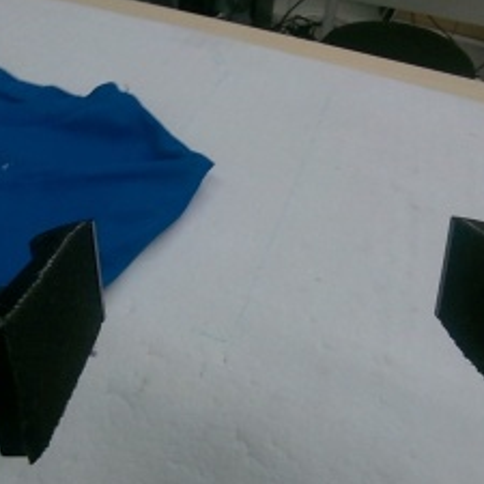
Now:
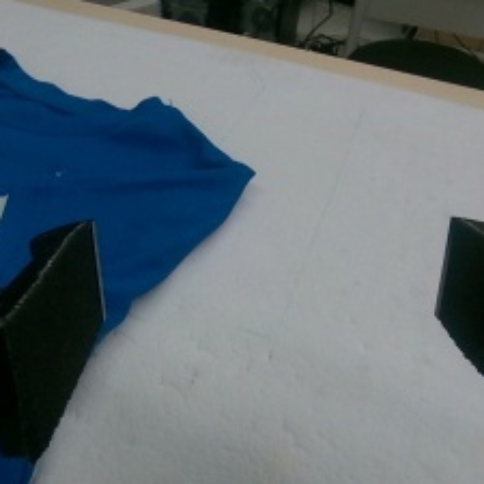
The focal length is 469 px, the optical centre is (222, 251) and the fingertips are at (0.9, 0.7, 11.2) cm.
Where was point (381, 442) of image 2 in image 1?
[339, 449]
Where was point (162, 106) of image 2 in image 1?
[118, 93]
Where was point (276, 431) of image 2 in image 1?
[228, 441]
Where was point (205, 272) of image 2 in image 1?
[159, 270]
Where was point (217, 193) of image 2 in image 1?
[173, 186]
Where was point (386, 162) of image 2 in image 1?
[351, 150]
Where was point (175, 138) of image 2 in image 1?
[131, 127]
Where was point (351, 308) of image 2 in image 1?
[311, 306]
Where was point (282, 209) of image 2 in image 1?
[242, 202]
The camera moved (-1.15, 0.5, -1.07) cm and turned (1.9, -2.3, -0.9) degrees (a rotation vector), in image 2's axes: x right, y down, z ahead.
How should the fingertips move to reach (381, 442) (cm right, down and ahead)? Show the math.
In image 1: (339, 449)
Lens distortion: small
Corrected for the turn = (339, 449) rotated by (-1.9, 2.3, 0.9) degrees = (358, 472)
Shift in y = 472 - 442 = 30 px
Pixels from centre = 472 - 251 = 221 px
Depth = (focal length × move down - pixels from centre × move ahead) / shift = (469 × 0.5 - 221 × (-1.07)) / 30 = (234.5 - (-236.47)) / 30 = 470.97 / 30 = 15.7 cm
Right of the camera = (x - centre x) × depth / focal length = (381 - 222) × 15.7 / 469 = 5.3 cm
Down from the camera = (y - centre y) × depth / focal length = (442 - 251) × 15.7 / 469 = 6.4 cm
From the fingertips = (right, down, depth) - fingertips = (5.3, 6.4, 15.7) - (0.9, 0.7, 11.2) = (4.4, 5.7, 4.5) cm
Would closing now pinch that exact spot? no
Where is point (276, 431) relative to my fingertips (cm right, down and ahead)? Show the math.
In image 1: (228, 441)
Lens distortion: small
Corrected for the turn = (228, 441) rotated by (-1.9, 2.3, 0.9) degrees = (244, 460)
Shift in x = 244 - 276 = -32 px
Pixels from centre = 244 - 222 = 22 px
Depth = (focal length × move right - pixels from centre × move ahead) / shift = (469 × (-1.15) - 22 × (-1.07)) / (-32) = (-539.35 - (-23.54)) / (-32) = -515.81 / (-32) = 16.1 cm
Right of the camera = (x - centre x) × depth / focal length = (276 - 222) × 16.1 / 469 = 1.9 cm
Down from the camera = (y - centre y) × depth / focal length = (431 - 251) × 16.1 / 469 = 6.2 cm
From the fingertips = (right, down, depth) - fingertips = (1.9, 6.2, 16.1) - (0.9, 0.7, 11.2) = (1.0, 5.5, 4.9) cm
Would closing now pinch that exact spot? no
